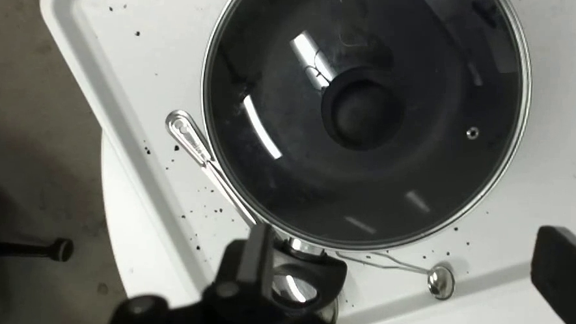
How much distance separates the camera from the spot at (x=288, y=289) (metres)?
0.436 metres.
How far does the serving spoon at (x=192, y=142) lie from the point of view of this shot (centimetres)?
51.8 centimetres.
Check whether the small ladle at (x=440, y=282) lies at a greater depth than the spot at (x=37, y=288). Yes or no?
No.
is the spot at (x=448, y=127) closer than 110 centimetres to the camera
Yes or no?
Yes.
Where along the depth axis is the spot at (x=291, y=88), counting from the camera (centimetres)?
48.1 centimetres.
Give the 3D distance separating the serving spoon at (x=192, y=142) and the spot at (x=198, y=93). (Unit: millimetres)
52 millimetres.
